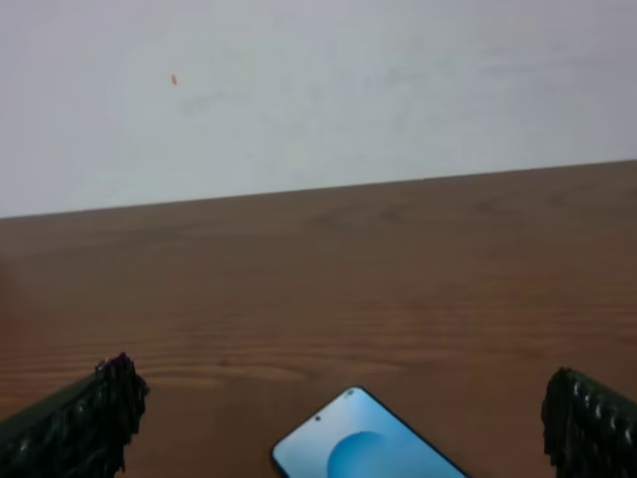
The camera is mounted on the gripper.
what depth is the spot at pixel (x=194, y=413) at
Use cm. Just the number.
30.4
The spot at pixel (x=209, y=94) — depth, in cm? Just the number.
56.7
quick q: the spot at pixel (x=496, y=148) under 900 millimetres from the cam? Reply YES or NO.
YES
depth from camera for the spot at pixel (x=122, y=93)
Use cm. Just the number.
56.9
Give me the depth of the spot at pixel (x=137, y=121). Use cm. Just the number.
58.6
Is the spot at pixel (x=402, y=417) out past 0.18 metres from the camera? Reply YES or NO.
YES
